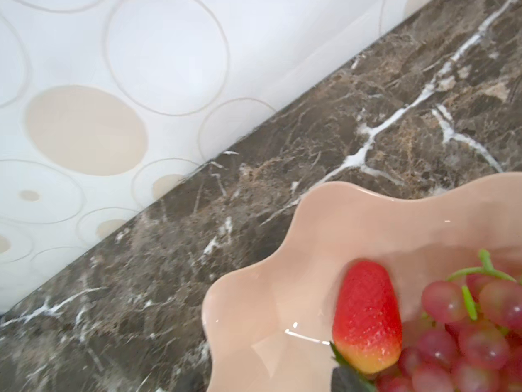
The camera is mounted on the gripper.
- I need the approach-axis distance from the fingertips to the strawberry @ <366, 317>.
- 2.4in
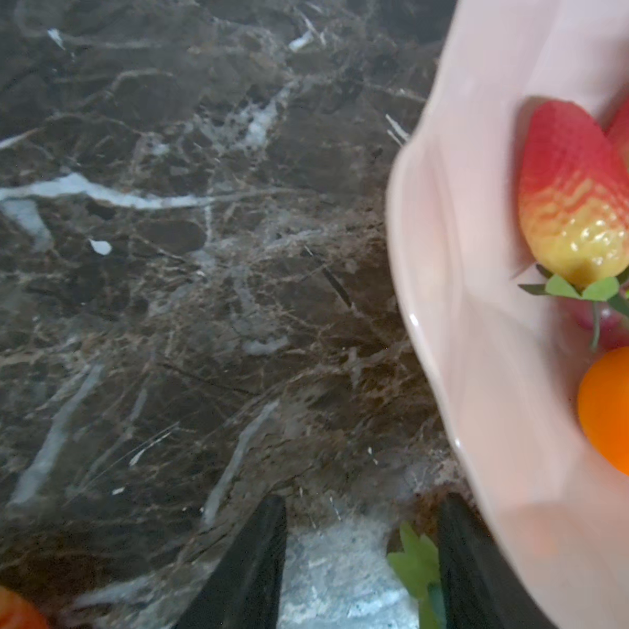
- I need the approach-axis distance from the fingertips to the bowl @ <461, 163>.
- 1.7in
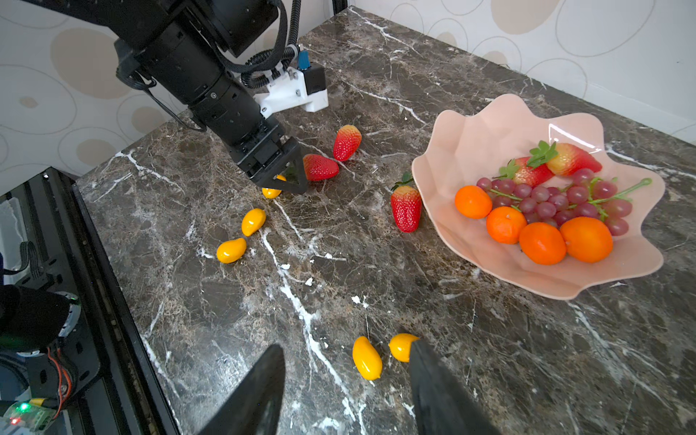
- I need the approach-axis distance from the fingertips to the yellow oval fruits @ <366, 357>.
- 3.9in
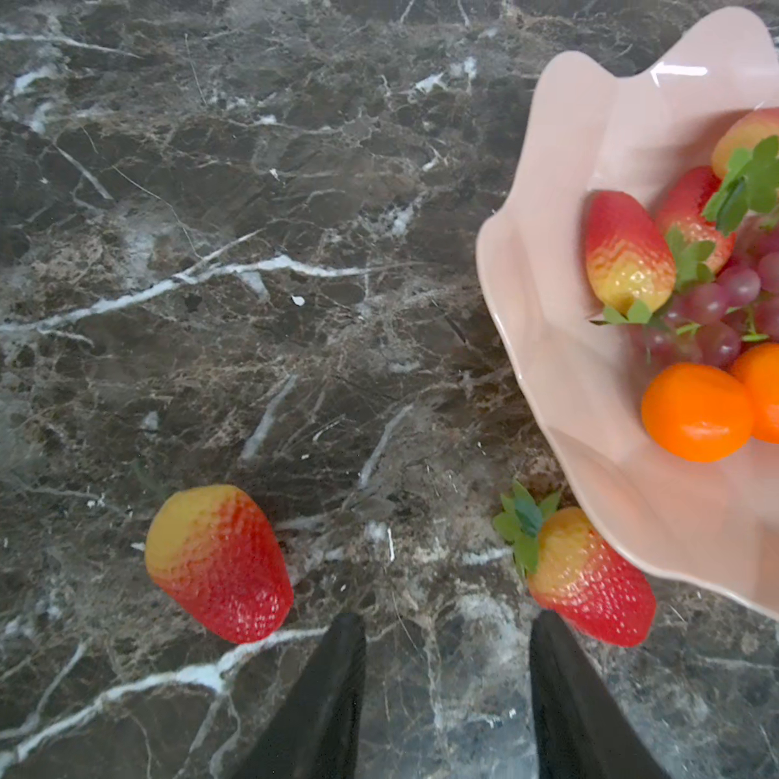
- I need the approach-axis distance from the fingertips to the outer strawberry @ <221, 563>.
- 2.1in
